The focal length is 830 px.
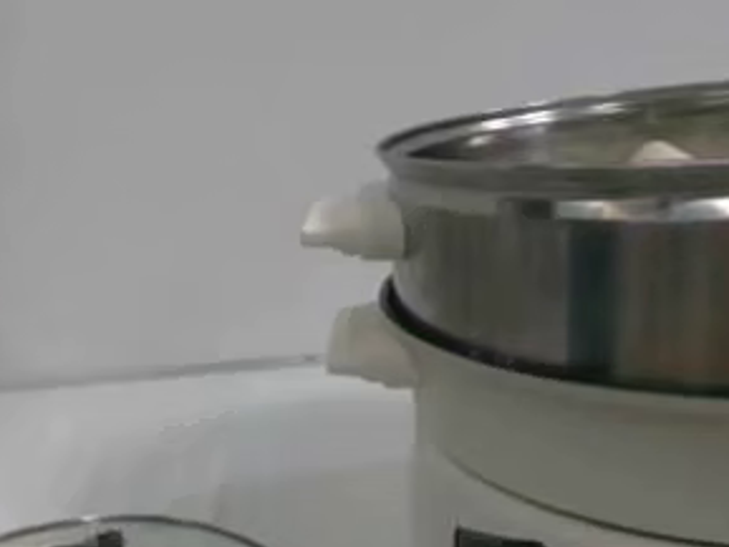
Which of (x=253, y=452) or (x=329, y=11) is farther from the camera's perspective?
(x=329, y=11)

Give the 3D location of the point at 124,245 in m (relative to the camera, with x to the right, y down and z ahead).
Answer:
(-0.217, -0.025, 0.737)

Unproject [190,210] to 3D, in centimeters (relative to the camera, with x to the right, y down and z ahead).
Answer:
(-15.5, -5.5, 73.3)

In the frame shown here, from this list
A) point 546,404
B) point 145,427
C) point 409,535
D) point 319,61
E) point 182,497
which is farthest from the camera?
point 319,61

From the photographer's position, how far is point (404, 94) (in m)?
0.719

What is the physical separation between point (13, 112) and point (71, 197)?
8.7 centimetres

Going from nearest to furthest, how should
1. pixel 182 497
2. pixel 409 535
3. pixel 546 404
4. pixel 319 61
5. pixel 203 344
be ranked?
pixel 546 404
pixel 409 535
pixel 182 497
pixel 319 61
pixel 203 344

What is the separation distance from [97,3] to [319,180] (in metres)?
0.235

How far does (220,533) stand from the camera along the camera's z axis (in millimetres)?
477

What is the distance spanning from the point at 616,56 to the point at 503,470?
484 mm

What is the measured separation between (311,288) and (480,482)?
16.87 inches

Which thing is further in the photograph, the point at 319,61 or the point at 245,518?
the point at 319,61

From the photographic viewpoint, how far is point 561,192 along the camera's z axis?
0.286 metres

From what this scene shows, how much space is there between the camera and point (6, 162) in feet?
2.337

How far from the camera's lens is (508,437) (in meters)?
0.323

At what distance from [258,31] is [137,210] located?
18.4 centimetres

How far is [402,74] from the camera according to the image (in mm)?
715

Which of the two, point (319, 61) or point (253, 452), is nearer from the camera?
point (253, 452)

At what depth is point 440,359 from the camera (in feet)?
1.112

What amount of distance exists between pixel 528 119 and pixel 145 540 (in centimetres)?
33.2

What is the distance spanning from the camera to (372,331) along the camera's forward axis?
1.280ft

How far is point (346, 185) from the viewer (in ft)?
2.416

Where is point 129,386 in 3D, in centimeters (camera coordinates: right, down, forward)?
(-21.8, 10.5, 74.7)
